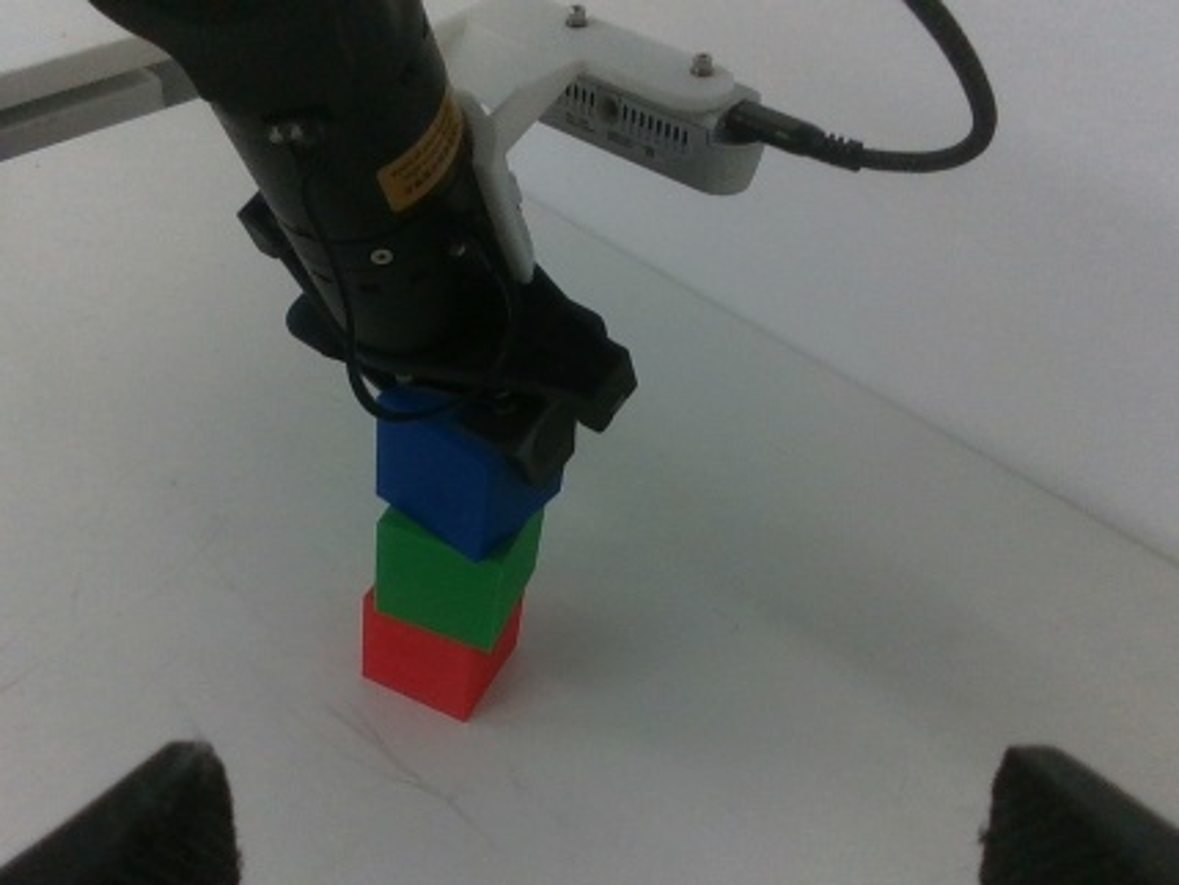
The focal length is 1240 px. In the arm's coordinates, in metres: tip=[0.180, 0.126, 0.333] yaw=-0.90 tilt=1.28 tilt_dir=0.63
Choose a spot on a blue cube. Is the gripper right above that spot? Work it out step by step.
Blue cube: pixel (463, 482)
Where the gripper would land: below the picture
Offset right in the picture: about -0.016 m
Offset up in the picture: about 0.265 m
Picture right, in the arm's axes = (cos(yaw), sin(yaw)) = (cos(-0.90), sin(-0.90)) = (0.622, -0.783)
Picture up, in the arm's axes = (-sin(yaw), cos(yaw)) = (0.783, 0.622)
Move = offset right * picture right + offset up * picture up = -0.016 * (0.622, -0.783) + 0.265 * (0.783, 0.622) = (0.198, 0.177) m
Goal = tip + move = (0.180, 0.126) + (0.198, 0.177) = (0.378, 0.303) m
Length of the move = sqrt(0.198^2 + 0.177^2) = 0.266 m
Lined up (within 0.02 m)? 0.266 >= 0.02, so no
